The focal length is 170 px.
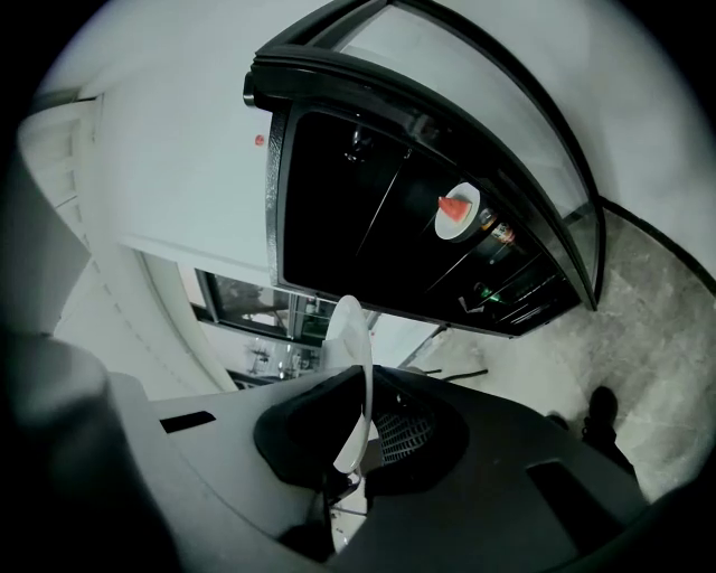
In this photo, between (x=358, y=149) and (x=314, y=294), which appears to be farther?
(x=314, y=294)

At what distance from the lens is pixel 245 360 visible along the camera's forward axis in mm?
1924

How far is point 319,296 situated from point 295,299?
3.046 ft

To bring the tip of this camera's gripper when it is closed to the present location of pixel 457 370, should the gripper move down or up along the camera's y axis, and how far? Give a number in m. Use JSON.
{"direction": "down", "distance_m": 0.485}

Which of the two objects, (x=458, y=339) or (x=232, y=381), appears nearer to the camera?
(x=458, y=339)

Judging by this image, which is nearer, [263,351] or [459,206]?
[459,206]

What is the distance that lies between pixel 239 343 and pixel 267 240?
6.648 feet

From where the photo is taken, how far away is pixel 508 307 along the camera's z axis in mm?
606

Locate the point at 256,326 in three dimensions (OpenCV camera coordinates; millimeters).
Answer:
(-1056, 381, 1444)

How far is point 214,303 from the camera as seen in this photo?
3.974ft

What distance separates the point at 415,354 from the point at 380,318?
421 millimetres

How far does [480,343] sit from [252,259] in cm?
129.4

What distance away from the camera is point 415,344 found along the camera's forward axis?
1199mm

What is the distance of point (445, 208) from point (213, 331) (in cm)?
227.5

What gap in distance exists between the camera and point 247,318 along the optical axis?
1422 mm

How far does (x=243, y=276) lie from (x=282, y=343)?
980 mm

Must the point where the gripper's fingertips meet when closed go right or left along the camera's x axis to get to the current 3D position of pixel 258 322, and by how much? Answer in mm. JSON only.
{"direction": "left", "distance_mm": 1035}

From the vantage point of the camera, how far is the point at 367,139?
171 mm

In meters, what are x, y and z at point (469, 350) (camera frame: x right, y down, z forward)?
(0.628, 0.390, 0.901)

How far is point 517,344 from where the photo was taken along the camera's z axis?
0.63 metres

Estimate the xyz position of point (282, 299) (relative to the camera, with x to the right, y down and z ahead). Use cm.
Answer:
(-69.6, 10.4, 131.7)

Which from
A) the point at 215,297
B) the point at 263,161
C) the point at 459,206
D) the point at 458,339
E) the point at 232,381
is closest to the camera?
the point at 459,206

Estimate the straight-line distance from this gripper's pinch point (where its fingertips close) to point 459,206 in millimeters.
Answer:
374

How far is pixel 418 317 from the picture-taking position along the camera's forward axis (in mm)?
442

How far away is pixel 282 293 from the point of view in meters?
1.28

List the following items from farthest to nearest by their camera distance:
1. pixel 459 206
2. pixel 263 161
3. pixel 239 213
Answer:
pixel 239 213
pixel 263 161
pixel 459 206

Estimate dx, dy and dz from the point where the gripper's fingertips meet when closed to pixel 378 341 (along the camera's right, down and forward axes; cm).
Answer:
(10.7, 38.5, 119.5)
